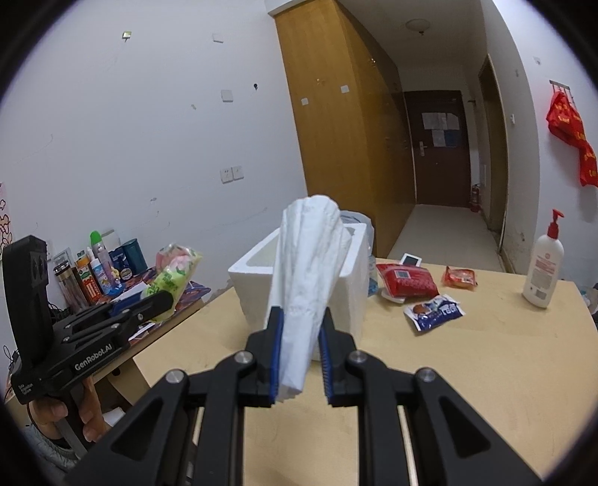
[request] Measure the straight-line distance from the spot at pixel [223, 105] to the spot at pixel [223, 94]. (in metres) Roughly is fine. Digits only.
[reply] 0.09
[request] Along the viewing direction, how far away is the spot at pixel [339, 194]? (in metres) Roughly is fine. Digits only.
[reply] 1.78
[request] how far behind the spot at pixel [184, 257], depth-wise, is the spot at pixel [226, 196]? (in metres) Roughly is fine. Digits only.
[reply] 1.09
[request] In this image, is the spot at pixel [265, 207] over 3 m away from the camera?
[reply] Nope
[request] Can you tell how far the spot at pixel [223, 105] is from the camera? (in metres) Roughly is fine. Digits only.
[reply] 1.13
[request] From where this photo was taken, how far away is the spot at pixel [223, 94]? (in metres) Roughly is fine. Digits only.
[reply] 1.11
